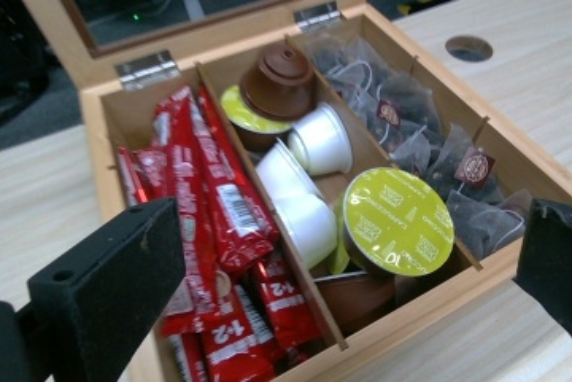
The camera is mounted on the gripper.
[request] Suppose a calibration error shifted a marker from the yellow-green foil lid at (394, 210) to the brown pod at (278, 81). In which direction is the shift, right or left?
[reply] Left
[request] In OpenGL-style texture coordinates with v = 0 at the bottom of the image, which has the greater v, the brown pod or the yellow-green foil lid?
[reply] The brown pod
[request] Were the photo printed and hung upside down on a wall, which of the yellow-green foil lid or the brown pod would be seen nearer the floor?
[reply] The brown pod
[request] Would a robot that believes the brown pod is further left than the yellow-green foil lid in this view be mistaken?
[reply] No
